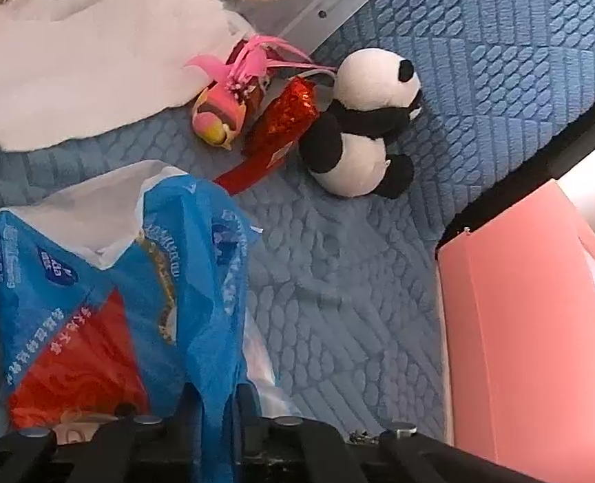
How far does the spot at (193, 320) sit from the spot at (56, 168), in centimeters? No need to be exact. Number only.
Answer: 13
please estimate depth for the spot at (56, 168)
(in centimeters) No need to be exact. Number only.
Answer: 21
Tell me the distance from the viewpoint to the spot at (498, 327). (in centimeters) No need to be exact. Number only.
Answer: 34
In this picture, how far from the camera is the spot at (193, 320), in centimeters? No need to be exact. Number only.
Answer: 13
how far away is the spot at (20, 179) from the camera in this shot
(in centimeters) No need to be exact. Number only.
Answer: 20
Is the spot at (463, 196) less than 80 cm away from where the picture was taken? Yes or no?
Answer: yes
